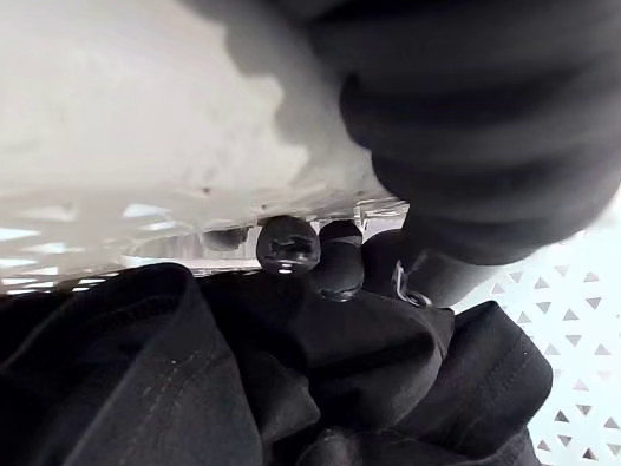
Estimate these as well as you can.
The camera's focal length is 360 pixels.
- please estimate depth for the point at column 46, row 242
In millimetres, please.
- 68 mm
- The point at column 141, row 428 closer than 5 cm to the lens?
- no
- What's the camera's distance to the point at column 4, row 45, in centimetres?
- 4 cm
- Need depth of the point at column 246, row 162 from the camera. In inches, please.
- 3 in
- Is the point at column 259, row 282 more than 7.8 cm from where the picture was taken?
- yes
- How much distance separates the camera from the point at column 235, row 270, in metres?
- 0.11 m
